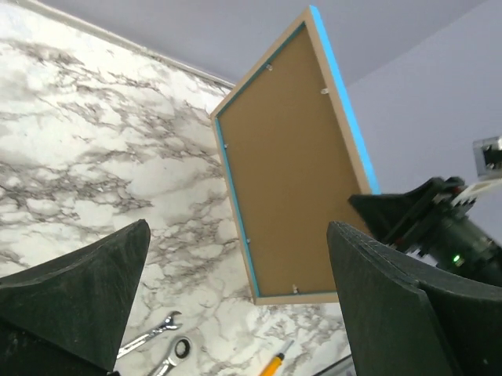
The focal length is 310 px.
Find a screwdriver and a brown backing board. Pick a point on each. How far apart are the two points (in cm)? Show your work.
Screwdriver: at (276, 362), depth ≈ 60.9 cm
Brown backing board: at (293, 175), depth ≈ 50.7 cm
Offset in the image plane ≈ 36.8 cm
Depth offset = 60.9 − 50.7 = 10.2 cm
Distance = √(offset in the image plane² + depth offset²) = √(36.8² + 10.2²) = 38.2 cm
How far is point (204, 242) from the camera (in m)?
0.59
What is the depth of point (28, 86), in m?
0.46
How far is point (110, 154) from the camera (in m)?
0.52
